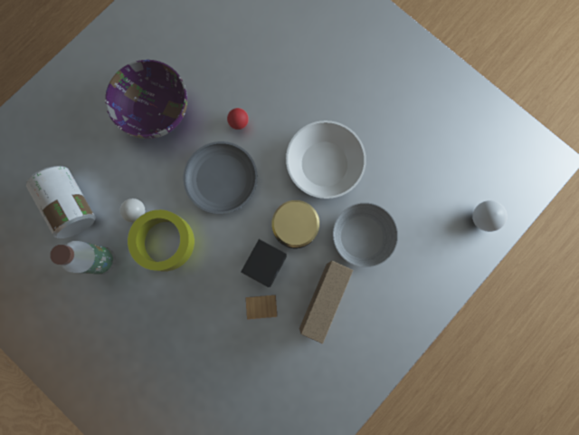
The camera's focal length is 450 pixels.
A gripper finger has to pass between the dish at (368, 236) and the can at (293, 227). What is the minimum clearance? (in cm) 2.7
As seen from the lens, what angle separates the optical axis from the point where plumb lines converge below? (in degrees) 9
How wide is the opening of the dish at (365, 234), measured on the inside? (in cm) 11.1
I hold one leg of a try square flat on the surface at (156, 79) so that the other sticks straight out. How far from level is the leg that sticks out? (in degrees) 44
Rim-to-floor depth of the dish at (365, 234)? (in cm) 3.9
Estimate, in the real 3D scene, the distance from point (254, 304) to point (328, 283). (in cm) 15.8
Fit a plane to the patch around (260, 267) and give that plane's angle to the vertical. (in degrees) 90
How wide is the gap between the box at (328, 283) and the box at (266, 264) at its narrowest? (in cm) 7.1
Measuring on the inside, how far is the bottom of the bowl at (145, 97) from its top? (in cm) 5.2
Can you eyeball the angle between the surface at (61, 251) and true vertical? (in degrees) 90
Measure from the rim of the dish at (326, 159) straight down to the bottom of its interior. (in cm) 3.3
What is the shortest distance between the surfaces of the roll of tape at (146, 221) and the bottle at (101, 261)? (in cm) 4.0
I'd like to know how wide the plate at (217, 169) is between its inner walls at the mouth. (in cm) 12.9
